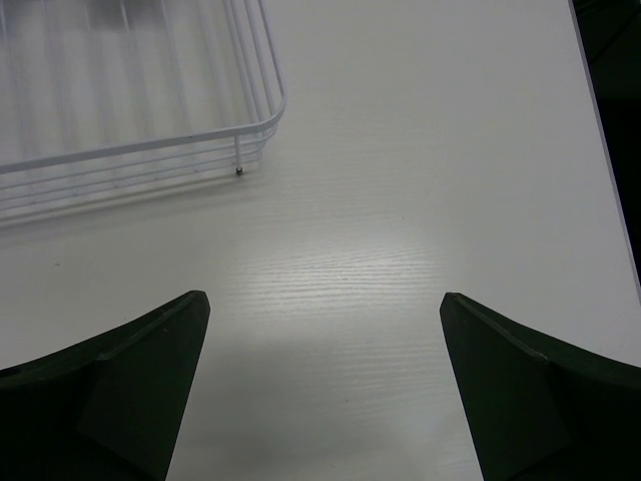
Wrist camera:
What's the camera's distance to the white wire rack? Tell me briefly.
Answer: It's roughly 0.327 meters from the lens.
